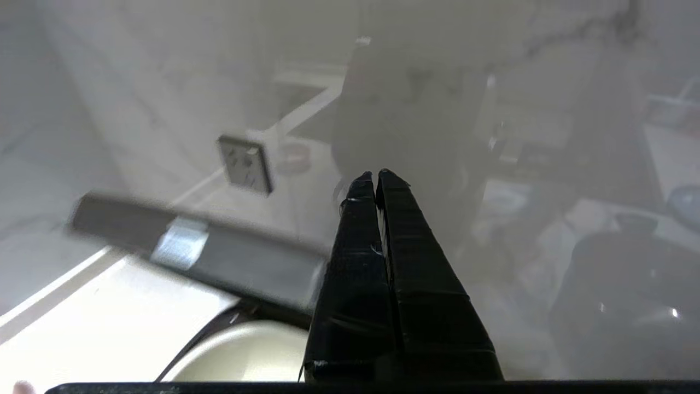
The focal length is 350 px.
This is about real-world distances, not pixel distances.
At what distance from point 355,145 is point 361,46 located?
4.48 inches

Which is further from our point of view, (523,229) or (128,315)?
(128,315)

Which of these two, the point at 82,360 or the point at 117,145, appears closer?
the point at 82,360

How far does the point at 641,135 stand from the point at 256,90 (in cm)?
39.6

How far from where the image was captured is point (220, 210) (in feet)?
2.140

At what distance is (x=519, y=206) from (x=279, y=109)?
0.987 ft

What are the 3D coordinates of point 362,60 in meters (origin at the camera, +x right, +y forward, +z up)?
(0.010, 0.352, 0.139)

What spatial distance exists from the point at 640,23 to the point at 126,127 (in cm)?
74.4

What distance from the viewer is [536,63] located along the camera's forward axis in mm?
280

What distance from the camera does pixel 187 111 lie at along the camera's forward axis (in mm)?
536

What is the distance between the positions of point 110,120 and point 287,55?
0.473 metres

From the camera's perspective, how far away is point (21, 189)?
658 millimetres

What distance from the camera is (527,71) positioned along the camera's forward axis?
28.7cm

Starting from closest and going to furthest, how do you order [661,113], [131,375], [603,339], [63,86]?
1. [661,113]
2. [603,339]
3. [131,375]
4. [63,86]

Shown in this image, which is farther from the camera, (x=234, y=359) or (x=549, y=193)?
(x=234, y=359)

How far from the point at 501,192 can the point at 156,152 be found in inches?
23.49

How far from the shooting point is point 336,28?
13.65 inches

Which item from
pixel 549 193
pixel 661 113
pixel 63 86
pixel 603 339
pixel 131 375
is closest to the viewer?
pixel 661 113

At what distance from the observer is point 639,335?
0.377 metres

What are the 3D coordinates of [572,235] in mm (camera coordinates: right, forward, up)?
(219, 348, -35)

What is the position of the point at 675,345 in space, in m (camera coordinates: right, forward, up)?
(0.335, 0.363, -0.151)

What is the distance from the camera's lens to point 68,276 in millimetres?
753

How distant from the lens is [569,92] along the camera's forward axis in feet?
0.921
